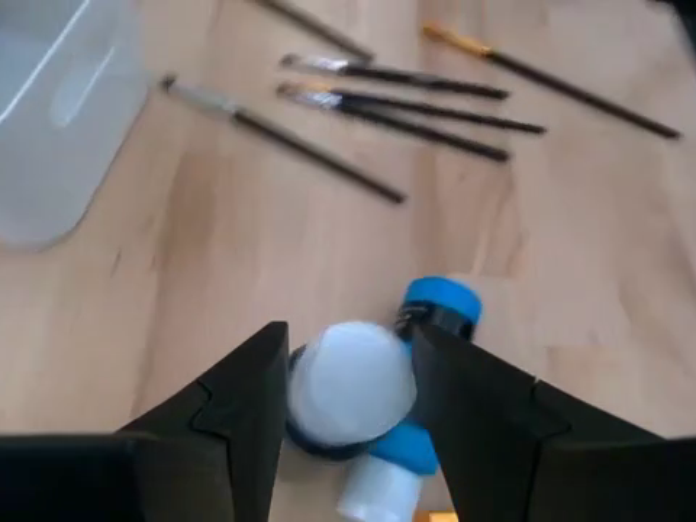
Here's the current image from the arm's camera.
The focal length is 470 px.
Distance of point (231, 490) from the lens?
Approx. 5.9 cm
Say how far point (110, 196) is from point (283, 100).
Approx. 11.1 cm
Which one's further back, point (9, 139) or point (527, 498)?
Point (9, 139)
